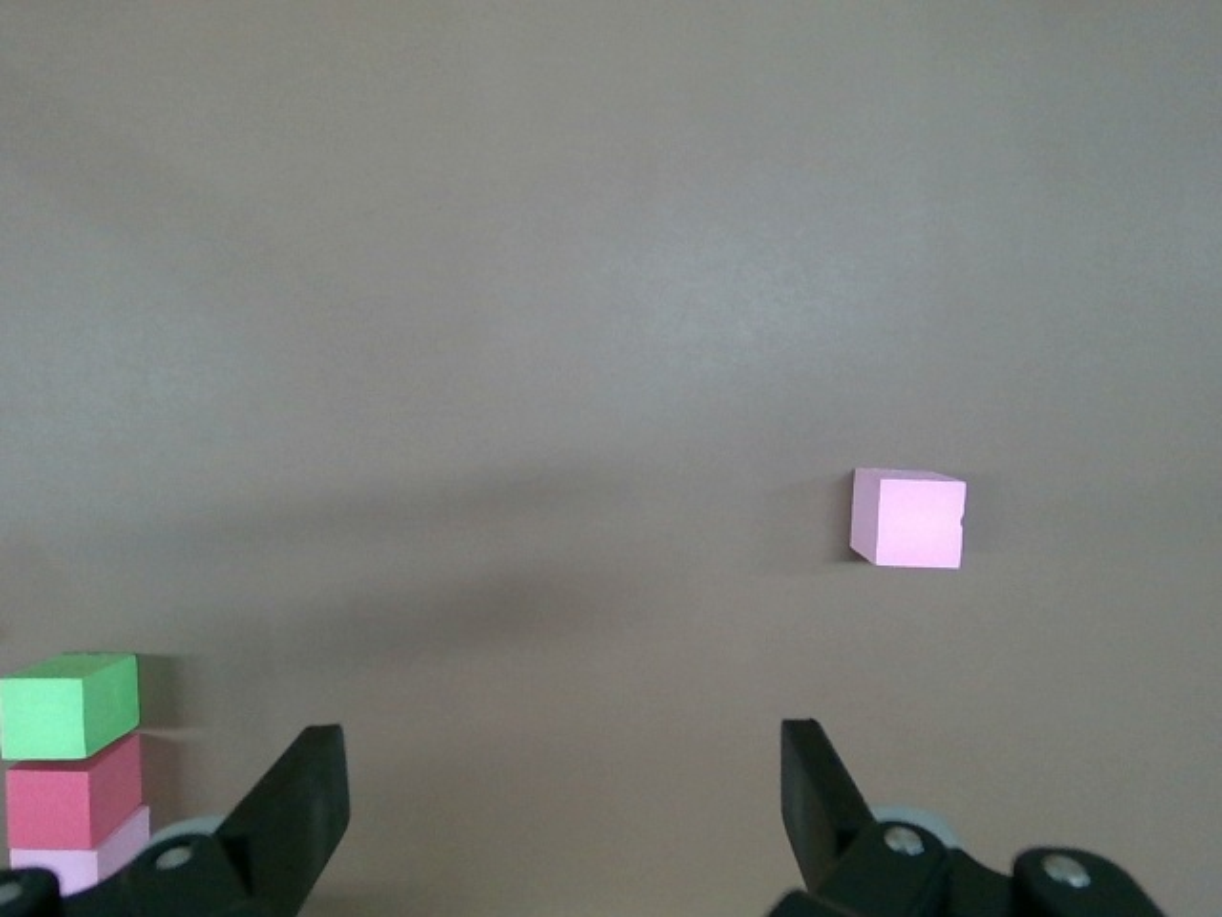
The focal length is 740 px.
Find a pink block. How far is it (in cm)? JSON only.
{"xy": [905, 511], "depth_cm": 50.6}
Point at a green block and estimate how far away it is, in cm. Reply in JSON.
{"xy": [73, 702], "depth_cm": 51.5}
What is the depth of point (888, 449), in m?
0.560
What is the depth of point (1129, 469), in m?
0.560
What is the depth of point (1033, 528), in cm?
56.6
